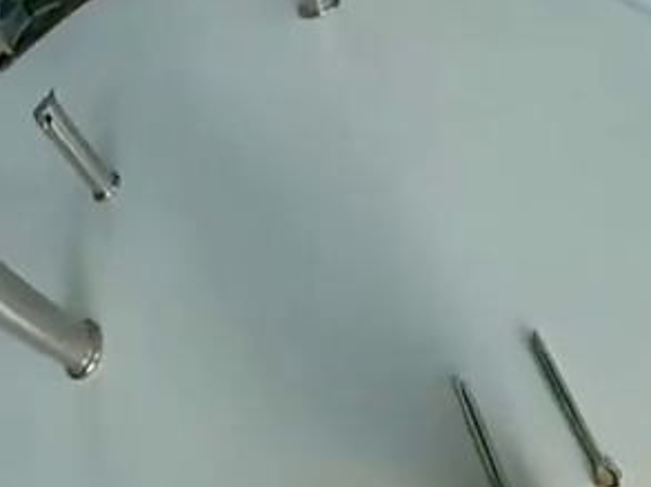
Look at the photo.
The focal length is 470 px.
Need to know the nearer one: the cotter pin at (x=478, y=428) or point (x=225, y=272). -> the cotter pin at (x=478, y=428)
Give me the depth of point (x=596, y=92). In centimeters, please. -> roughly 17.9 cm
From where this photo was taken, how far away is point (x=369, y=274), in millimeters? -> roughly 160 mm
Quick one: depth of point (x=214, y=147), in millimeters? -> roughly 223 mm
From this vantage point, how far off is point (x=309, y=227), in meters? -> roughly 0.179 m
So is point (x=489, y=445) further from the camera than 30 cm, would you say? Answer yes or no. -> no
